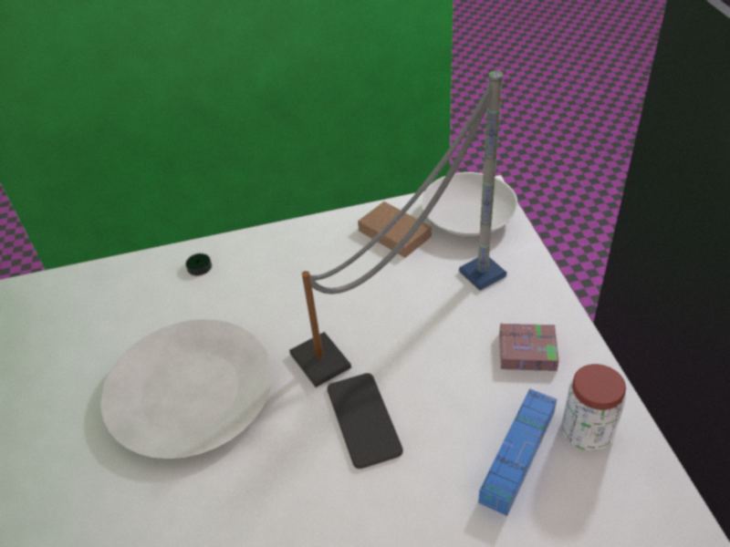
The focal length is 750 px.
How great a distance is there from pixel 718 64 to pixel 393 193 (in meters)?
0.884

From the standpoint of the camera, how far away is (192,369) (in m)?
1.232

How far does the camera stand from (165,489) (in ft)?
3.560

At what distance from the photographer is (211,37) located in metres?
1.559

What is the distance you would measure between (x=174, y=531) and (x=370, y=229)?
0.640 metres

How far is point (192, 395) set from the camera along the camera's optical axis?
3.921ft

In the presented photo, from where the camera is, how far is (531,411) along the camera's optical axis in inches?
43.12

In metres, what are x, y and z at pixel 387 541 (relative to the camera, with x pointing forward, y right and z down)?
(1.009, 0.030, 0.358)

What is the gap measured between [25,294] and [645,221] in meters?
1.256

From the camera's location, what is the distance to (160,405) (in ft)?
3.889

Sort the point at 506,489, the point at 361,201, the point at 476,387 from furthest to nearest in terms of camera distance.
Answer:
the point at 361,201, the point at 476,387, the point at 506,489

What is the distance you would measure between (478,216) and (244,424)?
0.615 m

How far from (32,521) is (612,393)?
82.6 cm

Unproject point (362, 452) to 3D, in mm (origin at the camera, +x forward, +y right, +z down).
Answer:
(1097, -3, 261)

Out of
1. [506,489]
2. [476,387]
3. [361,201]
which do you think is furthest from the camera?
[361,201]

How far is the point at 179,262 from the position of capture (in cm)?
142.2

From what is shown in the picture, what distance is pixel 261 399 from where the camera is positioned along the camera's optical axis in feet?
3.805

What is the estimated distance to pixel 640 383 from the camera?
180.5 centimetres

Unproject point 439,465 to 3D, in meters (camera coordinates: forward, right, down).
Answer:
(1.084, 0.107, 0.276)

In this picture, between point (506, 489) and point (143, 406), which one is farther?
point (143, 406)

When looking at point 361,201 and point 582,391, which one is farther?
point 361,201

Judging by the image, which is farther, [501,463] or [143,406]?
[143,406]

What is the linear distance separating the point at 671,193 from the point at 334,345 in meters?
0.758
